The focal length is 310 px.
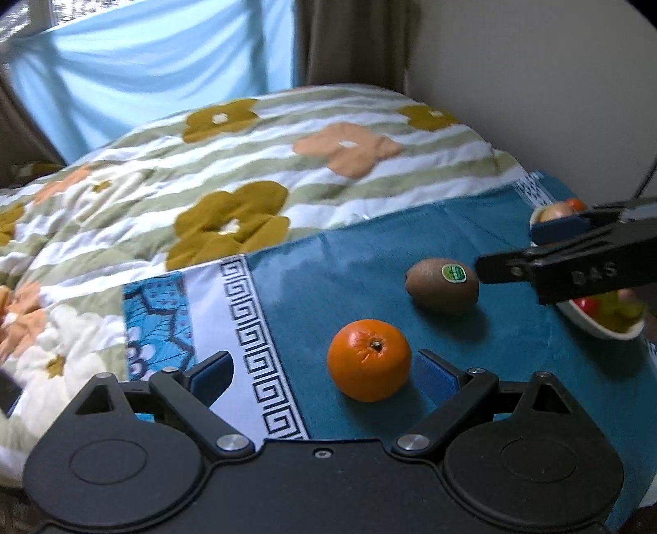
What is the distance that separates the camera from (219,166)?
72.6 cm

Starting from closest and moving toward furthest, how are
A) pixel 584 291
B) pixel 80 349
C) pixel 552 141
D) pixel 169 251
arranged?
1. pixel 584 291
2. pixel 80 349
3. pixel 169 251
4. pixel 552 141

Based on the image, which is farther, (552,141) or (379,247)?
(552,141)

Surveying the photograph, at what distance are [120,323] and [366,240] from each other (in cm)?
44.9

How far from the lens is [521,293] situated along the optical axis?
26.9 centimetres

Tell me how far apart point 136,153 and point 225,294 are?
86.4 centimetres

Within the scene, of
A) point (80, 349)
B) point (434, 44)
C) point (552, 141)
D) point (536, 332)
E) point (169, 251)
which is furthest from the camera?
point (434, 44)

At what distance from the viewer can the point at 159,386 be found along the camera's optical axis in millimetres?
85

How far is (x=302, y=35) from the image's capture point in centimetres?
102.3

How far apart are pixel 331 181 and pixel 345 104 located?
47.0 cm

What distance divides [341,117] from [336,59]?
534mm

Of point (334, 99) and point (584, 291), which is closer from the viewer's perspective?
point (584, 291)

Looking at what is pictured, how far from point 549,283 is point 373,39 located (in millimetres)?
1498

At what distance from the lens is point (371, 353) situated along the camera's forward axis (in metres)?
0.190

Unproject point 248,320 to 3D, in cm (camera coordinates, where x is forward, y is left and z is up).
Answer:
(25.2, 6.3, -3.0)

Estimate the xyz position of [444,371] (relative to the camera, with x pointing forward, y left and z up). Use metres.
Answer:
(0.109, -0.047, -0.034)

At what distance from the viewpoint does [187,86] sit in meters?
1.073

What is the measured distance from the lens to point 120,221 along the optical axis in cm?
62.2

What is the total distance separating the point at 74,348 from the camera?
422 millimetres

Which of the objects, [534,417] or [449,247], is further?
[449,247]

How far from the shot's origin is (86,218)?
0.624 m

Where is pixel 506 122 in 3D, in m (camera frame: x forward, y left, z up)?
(0.863, -0.672, 0.597)

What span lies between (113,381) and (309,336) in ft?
0.570
